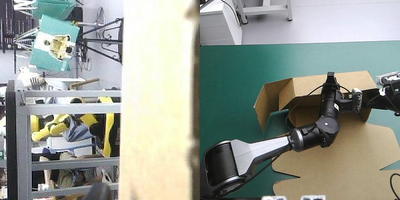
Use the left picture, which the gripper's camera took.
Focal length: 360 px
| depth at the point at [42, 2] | 319.6 cm |
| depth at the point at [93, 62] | 486.8 cm |
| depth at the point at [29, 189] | 190.5 cm |
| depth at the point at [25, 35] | 340.4 cm |
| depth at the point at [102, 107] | 188.3 cm |
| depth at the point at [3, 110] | 307.4 cm |
